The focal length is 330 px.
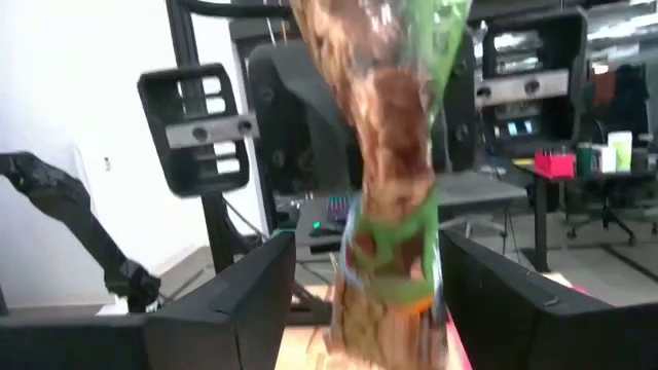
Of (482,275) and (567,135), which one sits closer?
(482,275)

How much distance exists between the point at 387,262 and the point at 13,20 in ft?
11.26

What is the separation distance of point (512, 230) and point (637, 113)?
1.47m

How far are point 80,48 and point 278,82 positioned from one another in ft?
10.77

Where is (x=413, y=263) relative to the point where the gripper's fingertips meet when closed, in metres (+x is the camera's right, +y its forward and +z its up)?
(0.007, -0.034, 0.000)

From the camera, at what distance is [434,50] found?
65 mm

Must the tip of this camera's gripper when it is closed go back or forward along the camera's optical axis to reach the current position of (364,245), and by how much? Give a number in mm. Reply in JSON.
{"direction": "back", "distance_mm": 31}

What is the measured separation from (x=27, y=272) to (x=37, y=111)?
4.687 ft

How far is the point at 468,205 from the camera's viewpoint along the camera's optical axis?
1083mm

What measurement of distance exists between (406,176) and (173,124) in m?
0.12

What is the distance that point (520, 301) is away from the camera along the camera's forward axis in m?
0.06

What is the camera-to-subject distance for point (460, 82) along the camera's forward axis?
0.423ft

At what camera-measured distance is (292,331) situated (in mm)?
726

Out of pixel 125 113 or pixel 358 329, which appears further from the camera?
pixel 125 113

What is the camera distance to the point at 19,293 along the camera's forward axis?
114.49 inches

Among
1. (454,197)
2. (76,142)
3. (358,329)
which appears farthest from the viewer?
(76,142)

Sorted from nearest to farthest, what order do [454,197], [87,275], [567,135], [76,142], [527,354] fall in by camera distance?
1. [527,354]
2. [567,135]
3. [454,197]
4. [76,142]
5. [87,275]

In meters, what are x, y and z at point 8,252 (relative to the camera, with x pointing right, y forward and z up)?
(-2.778, 2.807, -0.584)

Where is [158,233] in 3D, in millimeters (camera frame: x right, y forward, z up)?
(-1701, 3197, -484)

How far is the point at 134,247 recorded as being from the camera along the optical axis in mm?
3001

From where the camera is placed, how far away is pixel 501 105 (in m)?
0.15

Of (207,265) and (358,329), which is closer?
(358,329)

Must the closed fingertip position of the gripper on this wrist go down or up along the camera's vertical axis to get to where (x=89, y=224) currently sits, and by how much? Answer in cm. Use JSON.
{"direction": "down", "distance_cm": 5.8}

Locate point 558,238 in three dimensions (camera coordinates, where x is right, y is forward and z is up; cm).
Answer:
(205.2, 302.7, -50.7)

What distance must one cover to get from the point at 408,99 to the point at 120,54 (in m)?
3.45

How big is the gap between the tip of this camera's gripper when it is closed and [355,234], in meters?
0.03

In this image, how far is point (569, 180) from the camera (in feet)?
6.91
